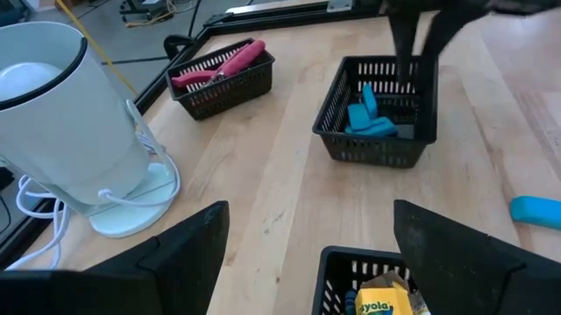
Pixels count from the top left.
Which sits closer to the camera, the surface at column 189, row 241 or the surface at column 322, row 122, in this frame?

The surface at column 189, row 241.

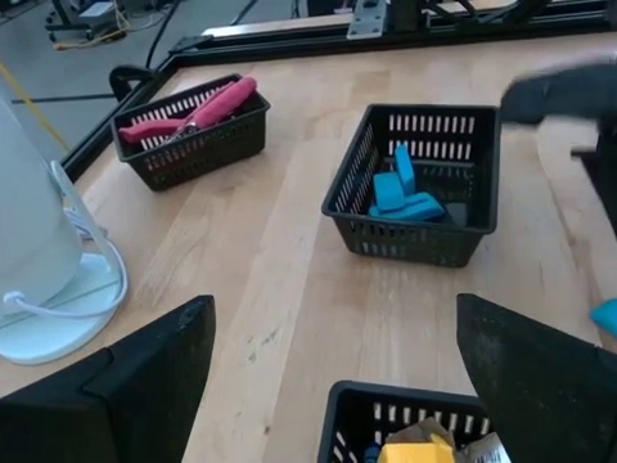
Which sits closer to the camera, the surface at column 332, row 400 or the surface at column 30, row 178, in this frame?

The surface at column 332, row 400.

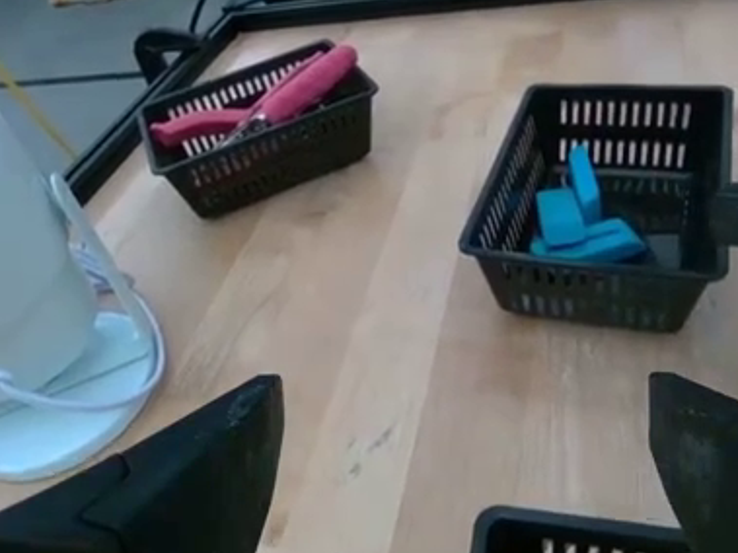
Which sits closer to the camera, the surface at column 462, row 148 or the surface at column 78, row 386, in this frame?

The surface at column 78, row 386.

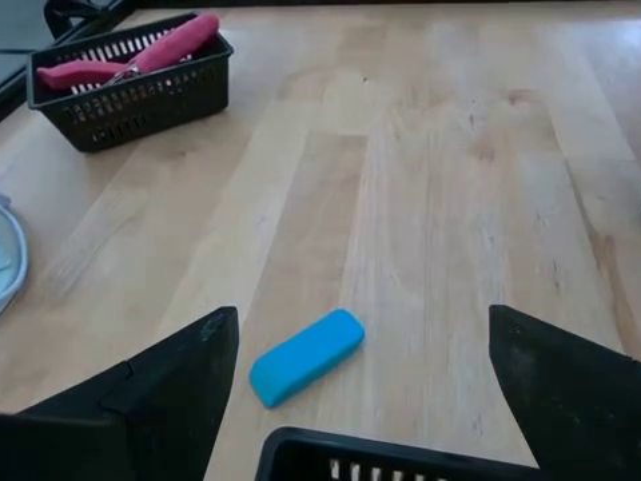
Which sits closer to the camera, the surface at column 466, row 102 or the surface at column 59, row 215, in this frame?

The surface at column 59, row 215.

